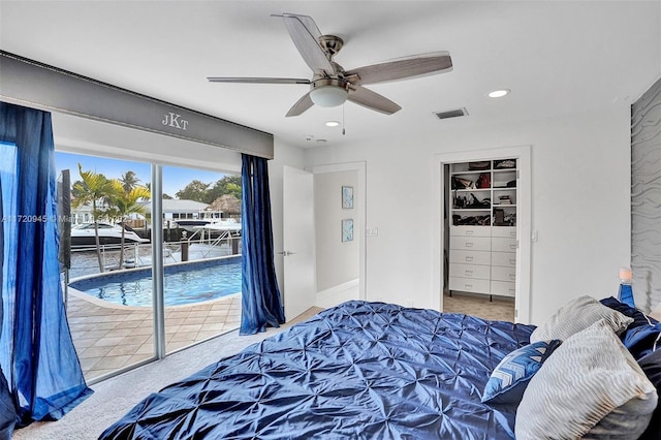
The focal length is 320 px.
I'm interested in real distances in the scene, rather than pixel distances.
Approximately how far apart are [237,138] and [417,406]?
10.4 ft

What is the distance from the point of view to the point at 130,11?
162cm

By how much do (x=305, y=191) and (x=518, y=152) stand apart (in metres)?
2.72

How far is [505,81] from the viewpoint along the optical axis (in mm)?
2465

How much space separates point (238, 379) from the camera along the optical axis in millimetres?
1519

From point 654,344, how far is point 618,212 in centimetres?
239

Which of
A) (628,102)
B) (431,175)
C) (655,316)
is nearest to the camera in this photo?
(655,316)

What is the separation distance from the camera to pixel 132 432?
3.95ft

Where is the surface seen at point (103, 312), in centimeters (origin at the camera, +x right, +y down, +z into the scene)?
(-213, 87, 303)

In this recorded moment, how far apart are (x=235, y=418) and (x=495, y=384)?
41.0 inches

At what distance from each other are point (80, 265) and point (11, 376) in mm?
875

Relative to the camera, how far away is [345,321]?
2297mm

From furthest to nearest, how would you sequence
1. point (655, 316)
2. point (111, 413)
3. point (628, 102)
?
point (628, 102)
point (111, 413)
point (655, 316)

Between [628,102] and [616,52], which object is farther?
[628,102]

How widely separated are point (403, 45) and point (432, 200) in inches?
91.8

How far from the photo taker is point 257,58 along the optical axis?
208cm

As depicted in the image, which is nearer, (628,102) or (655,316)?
(655,316)

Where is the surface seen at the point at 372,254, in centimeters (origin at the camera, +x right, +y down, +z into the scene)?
(57, 47, 443)

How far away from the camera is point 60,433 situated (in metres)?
2.14

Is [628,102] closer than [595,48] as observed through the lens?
No

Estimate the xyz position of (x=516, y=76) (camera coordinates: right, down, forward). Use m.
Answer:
(1.38, -1.06, 2.39)

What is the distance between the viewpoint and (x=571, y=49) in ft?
6.50

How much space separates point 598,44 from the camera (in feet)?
6.33
